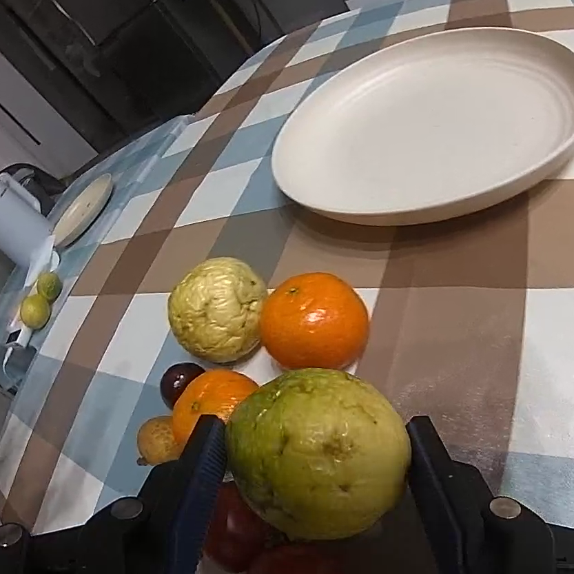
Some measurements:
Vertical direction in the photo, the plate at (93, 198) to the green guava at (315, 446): down.
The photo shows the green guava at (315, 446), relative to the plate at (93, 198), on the right.
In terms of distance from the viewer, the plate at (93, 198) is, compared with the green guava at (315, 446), farther.
